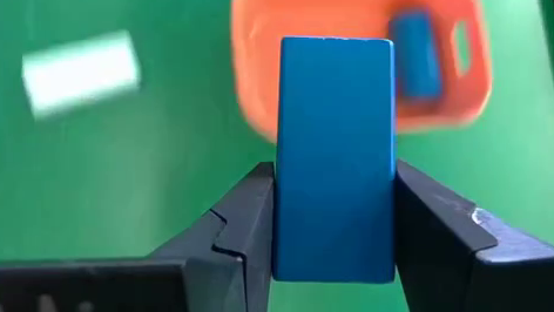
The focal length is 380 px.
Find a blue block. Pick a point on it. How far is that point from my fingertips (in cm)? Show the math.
Where the fingertips would meet: at (338, 182), depth ≈ 10.9 cm
Blue block: at (336, 109), depth ≈ 9.4 cm
Forward = object depth - fingertip depth = 9.4 - 10.9 = -1.5 cm
Right of the fingertips ≈ -0.2 cm
Down from the fingertips ≈ -2.0 cm
Straight-line distance = √(forward² + right² + down²) = √((-1.5)² + (-0.2)² + (-2.0)²) = 2.5 cm
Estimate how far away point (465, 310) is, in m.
0.066
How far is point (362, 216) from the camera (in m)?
0.089
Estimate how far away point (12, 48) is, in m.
0.230
